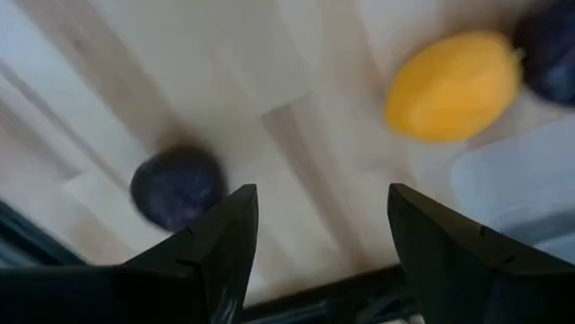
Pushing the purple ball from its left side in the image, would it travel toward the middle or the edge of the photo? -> The middle
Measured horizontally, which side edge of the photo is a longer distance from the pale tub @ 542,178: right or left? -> Left
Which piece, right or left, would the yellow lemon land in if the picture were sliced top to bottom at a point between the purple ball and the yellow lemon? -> Right
